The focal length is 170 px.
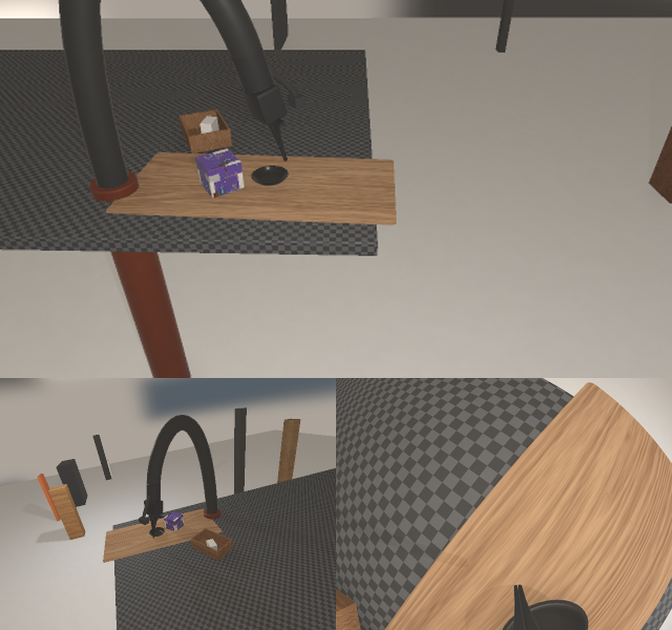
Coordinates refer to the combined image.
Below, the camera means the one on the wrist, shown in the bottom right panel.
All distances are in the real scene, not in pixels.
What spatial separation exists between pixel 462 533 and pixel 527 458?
0.080m

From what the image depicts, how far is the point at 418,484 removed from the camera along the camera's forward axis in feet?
0.421

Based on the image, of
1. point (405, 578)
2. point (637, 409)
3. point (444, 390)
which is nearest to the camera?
point (405, 578)

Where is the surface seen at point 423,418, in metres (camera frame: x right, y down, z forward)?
(-0.078, -0.084, 0.136)

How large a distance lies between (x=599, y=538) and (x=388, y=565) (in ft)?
0.622

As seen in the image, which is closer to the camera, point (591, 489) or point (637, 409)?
point (591, 489)

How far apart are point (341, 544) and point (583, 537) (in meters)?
0.245

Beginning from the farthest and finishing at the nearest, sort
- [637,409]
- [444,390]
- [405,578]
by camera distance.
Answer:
1. [637,409]
2. [444,390]
3. [405,578]

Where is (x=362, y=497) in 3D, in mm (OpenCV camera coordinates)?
(-141, -6, 125)

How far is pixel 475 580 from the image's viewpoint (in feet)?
0.393

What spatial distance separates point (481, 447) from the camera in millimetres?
134

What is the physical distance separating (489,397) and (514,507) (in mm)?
112

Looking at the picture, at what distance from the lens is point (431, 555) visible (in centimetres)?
12.2

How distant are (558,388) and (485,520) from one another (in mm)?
159

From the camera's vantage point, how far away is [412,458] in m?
0.131

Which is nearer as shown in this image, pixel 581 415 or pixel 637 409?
pixel 581 415

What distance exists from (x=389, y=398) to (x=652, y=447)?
33.0cm

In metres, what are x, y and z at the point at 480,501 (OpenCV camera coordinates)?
(-0.019, -0.002, 0.128)

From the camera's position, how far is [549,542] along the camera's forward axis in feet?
0.411

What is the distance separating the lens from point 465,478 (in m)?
0.130

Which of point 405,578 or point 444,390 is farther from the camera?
point 444,390

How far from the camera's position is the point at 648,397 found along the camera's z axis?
35.70 inches

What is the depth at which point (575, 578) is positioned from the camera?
122 mm
